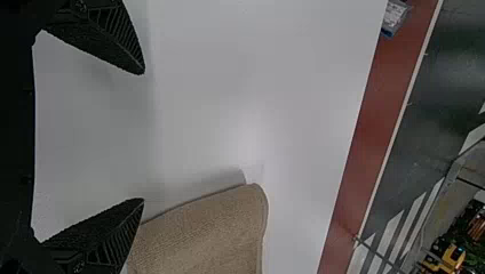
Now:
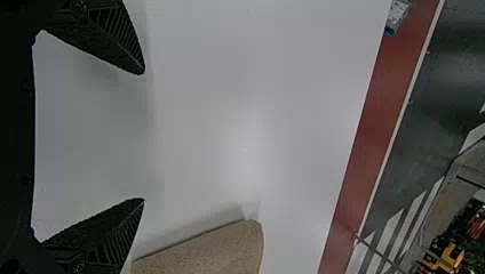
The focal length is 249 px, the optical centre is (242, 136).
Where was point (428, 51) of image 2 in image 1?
[426, 53]
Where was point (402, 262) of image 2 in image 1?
[402, 263]
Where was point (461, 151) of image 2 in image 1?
[461, 151]
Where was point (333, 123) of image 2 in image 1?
[329, 124]
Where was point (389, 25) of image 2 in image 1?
[387, 28]
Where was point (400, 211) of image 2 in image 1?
[401, 213]
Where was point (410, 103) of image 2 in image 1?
[409, 103]
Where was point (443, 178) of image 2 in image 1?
[443, 179]
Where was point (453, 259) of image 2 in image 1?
[454, 260]
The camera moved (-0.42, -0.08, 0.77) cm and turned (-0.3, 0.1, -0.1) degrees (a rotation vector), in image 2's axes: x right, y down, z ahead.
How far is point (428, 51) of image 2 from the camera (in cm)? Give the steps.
Same point in image 1: (426, 53)
Lens distortion: small
Corrected for the turn = (426, 53) rotated by (0.3, -0.1, 0.1) degrees = (426, 52)
Shift in x = 426 − 428 = -2 px, too small to triangulate
Estimated depth ≈ 240.2 cm
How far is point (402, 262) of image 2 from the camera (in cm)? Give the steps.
Same point in image 1: (402, 263)
Lens distortion: small
Corrected for the turn = (402, 263) rotated by (0.3, -0.1, 0.1) degrees = (401, 261)
Shift in x = 401 − 402 = -1 px, too small to triangulate
Estimated depth ≈ 560.9 cm
